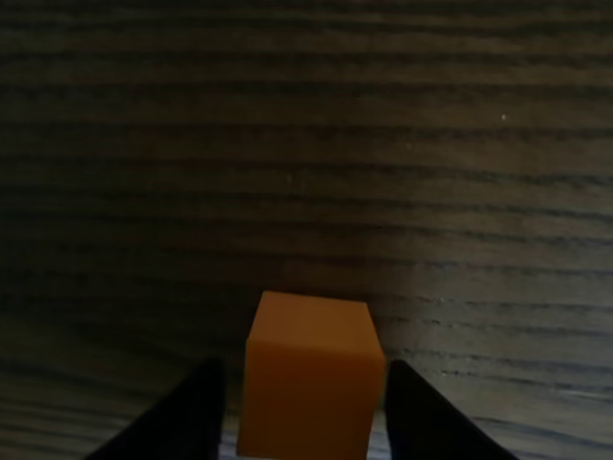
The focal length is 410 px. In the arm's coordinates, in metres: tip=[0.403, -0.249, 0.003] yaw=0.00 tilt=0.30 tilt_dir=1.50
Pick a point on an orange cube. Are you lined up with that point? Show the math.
Orange cube: at (309, 389)
Where the gripper would land: (302, 383)
Offset right in the image: about 0.002 m
Offset up in the image: about 0.007 m
Image right, in the arm's axes = (cos(yaw), sin(yaw)) = (cos(0.00), sin(0.00)) = (1.000, 0.000)
Image up, in the arm's axes = (-sin(yaw), cos(yaw)) = (0.000, 1.000)
Move = offset right * image right + offset up * image up = 0.002 * (1.000, 0.000) + 0.007 * (0.000, 1.000) = (0.002, 0.007) m
Target = tip + move = (0.403, -0.249) + (0.002, 0.007) = (0.405, -0.242) m
Length of the move = sqrt(0.002^2 + 0.007^2) = 0.007 m
Lined up (within 0.02 m)? 0.007 < 0.02, so yes
